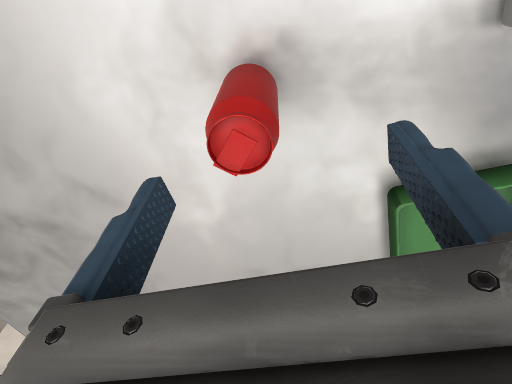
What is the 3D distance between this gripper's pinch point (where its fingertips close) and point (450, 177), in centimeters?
7.8

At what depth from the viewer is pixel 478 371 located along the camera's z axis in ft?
0.146

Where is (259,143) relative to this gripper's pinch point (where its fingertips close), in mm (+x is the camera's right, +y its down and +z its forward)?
(-6, -13, 2)

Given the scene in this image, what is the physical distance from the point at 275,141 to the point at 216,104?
1.41 inches

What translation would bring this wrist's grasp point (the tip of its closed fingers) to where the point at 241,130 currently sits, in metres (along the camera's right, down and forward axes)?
(-0.014, -0.018, -0.002)

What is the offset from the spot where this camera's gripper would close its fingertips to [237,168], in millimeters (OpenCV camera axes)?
(-17, -1, 9)

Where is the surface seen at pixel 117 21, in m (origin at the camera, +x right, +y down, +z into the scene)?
(-0.093, -0.115, 0.208)

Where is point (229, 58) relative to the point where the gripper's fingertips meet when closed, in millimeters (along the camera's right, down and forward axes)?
(-26, -83, 65)

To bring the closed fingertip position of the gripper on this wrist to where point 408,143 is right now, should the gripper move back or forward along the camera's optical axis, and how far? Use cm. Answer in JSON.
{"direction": "back", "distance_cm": 3.4}

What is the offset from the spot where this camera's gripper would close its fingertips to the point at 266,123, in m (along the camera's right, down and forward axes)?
(-0.002, -0.022, -0.003)

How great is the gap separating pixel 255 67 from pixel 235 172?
82 millimetres

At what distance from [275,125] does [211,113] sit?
33mm

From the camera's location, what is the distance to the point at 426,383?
45 mm

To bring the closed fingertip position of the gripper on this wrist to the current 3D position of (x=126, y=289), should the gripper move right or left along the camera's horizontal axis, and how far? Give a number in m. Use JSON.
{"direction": "left", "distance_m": 0.056}

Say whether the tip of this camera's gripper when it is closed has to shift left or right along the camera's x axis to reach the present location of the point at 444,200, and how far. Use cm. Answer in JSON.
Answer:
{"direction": "right", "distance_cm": 4.8}

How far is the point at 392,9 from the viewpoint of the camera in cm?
19.8

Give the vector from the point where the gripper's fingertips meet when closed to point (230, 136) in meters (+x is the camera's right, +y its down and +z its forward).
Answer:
(-0.020, -0.016, -0.001)

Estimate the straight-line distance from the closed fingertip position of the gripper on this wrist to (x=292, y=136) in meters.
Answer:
0.106

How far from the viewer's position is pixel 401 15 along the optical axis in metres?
0.199

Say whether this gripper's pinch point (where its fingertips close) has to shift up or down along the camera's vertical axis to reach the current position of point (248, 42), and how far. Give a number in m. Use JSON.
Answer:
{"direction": "up", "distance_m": 0.091}
